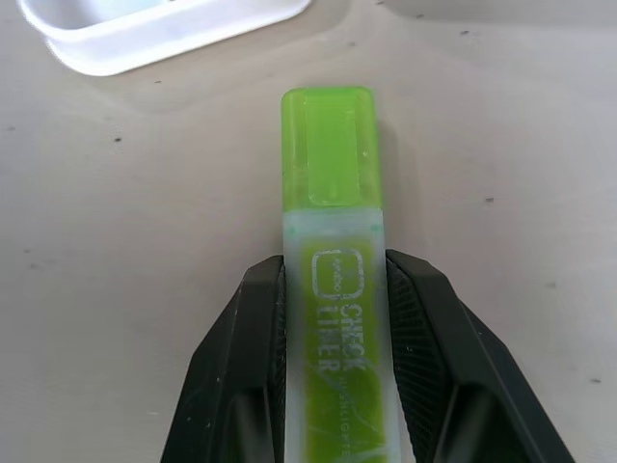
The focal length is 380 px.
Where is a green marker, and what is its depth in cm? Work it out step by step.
Pixel: (341, 420)
Edge pixels: (286, 276), (385, 275)
Span in the image = √((385 - 286)² + (276 - 275)²) = 99 px
Actual span ≈ 2.2 cm
Depth = focal length × actual span / span in the image = 380 × 2.2 / 99 = 8.4 cm
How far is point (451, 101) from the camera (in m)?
0.119
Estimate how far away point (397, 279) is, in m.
0.080
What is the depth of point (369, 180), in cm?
9.1
